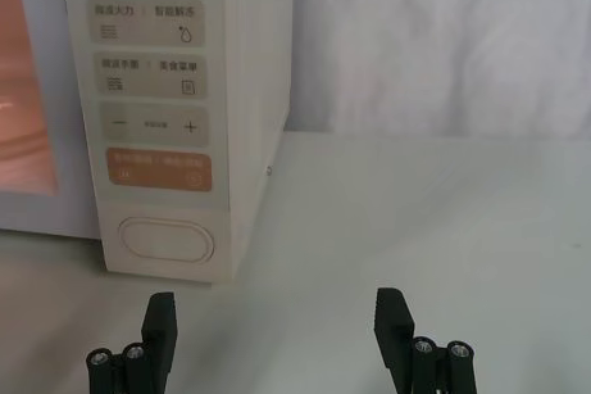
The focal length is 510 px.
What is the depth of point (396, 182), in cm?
43.9
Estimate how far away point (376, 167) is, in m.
0.466
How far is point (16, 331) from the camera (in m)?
0.284
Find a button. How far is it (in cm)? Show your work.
Position in the image: (169, 239)
Edges: (120, 235), (213, 243)
Apparent size = sqrt((213 - 120)**2 + (243 - 235)**2) = 93 px
Real size ~ 5.6 cm
Depth = focal length * real size / apparent size = 510 * 5.6 / 93 = 30.7 cm
